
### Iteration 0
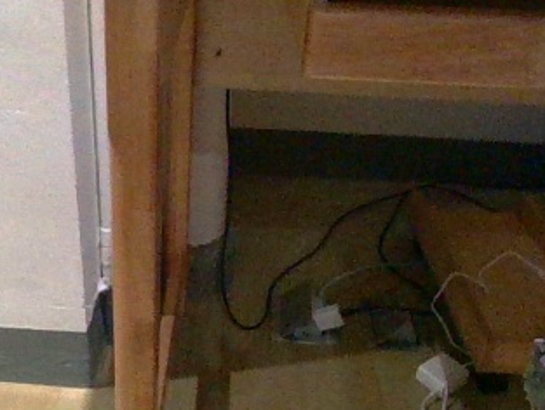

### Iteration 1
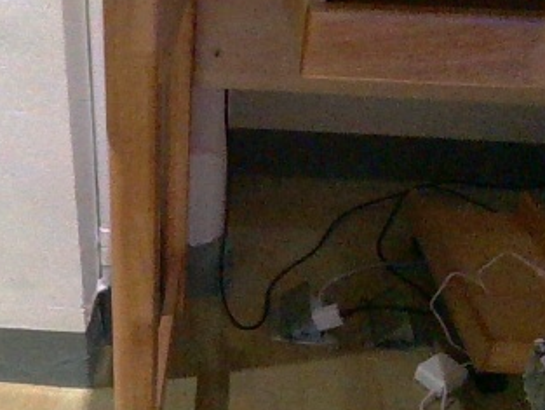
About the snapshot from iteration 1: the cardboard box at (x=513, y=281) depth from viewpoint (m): 1.180
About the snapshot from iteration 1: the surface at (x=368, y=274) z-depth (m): 1.312
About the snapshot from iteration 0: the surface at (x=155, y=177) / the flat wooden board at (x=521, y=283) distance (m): 0.819
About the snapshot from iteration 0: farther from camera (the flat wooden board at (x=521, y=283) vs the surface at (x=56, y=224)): flat wooden board at (x=521, y=283)
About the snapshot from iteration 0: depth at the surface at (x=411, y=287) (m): 1.291
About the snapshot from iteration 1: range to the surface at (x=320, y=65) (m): 0.461
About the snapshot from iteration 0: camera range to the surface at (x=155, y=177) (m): 0.540
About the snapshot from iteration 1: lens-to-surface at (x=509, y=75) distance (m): 0.468
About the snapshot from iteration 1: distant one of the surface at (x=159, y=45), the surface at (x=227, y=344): surface at (x=227, y=344)
